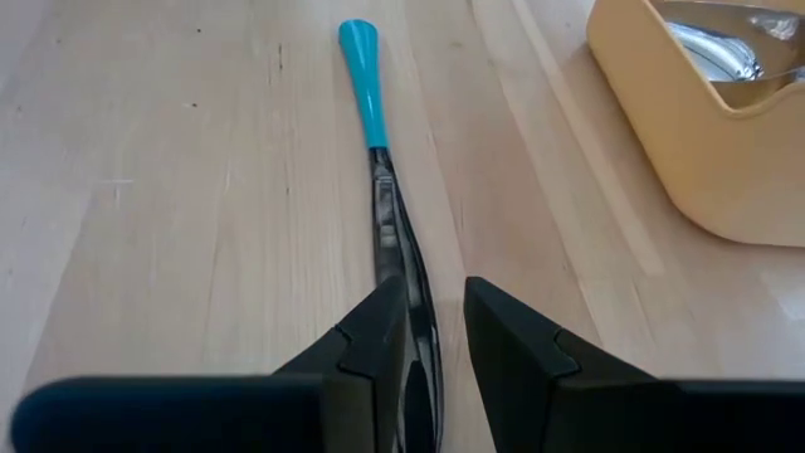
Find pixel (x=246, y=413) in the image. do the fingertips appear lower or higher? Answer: Higher
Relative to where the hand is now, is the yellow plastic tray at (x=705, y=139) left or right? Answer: Right
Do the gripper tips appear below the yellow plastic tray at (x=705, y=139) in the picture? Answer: Yes
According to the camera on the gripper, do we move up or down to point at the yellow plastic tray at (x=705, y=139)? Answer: Up
